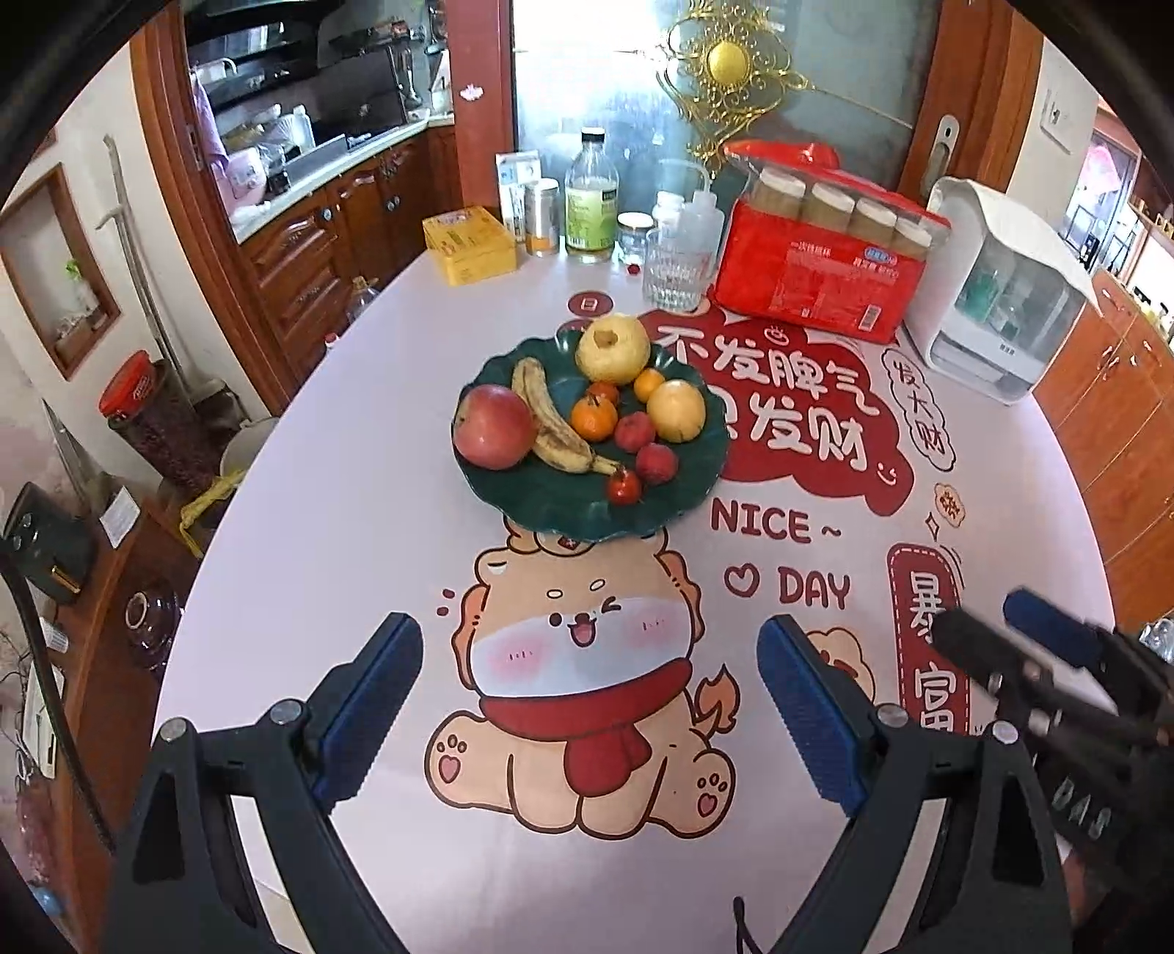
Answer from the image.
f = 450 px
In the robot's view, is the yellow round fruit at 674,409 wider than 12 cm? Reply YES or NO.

NO.

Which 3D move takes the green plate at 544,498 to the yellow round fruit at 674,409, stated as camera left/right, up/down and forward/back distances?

10.7 cm to the right / 7.5 cm up / 0.9 cm forward.

